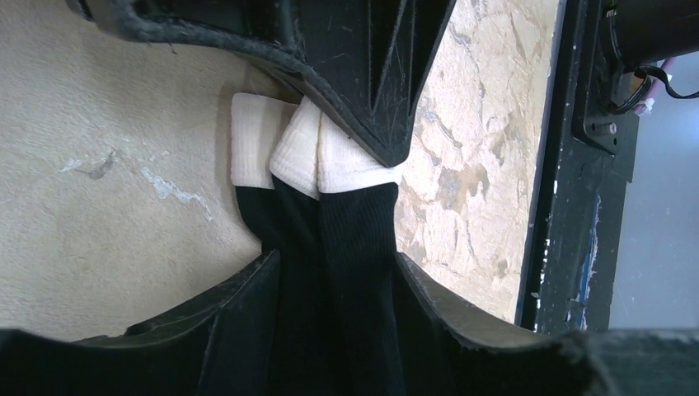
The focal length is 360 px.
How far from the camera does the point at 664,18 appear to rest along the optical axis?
25.8 centimetres

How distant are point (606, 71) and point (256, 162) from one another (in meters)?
0.306

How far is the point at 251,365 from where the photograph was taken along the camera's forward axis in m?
0.101

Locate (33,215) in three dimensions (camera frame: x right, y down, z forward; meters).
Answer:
(-0.102, 0.005, 0.111)

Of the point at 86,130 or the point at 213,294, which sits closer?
the point at 213,294

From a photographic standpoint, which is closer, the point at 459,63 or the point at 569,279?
the point at 459,63

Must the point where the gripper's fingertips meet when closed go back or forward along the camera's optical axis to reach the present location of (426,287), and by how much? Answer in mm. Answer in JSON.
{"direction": "back", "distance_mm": 46}

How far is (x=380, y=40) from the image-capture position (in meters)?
0.112

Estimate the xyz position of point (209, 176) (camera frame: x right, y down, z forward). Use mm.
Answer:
(-57, -9, 140)

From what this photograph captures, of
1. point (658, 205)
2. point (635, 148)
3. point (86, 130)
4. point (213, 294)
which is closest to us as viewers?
point (213, 294)

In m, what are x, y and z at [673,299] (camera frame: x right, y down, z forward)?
(0.370, 0.115, 0.408)

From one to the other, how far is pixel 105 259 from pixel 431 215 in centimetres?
15.6

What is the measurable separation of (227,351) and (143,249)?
68 mm

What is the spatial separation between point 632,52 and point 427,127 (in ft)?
0.695

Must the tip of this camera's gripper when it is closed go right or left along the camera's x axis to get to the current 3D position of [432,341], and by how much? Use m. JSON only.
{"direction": "right", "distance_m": 0.024}

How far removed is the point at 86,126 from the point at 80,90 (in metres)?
0.012

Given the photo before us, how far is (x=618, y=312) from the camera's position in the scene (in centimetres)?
33.1

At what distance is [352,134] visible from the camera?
127 mm

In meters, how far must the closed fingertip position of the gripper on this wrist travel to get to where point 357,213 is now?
0.021

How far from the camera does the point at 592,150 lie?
0.298 m

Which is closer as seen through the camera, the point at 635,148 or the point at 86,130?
the point at 86,130

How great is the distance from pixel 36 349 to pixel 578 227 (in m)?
0.335

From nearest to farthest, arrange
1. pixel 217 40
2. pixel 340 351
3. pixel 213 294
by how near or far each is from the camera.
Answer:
pixel 217 40
pixel 213 294
pixel 340 351

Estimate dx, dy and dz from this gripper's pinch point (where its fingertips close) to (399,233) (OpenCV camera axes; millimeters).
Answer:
(31, -6, 42)

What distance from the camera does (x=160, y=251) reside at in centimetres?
13.1

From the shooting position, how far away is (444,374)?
65mm

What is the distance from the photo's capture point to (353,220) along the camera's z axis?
0.143 meters
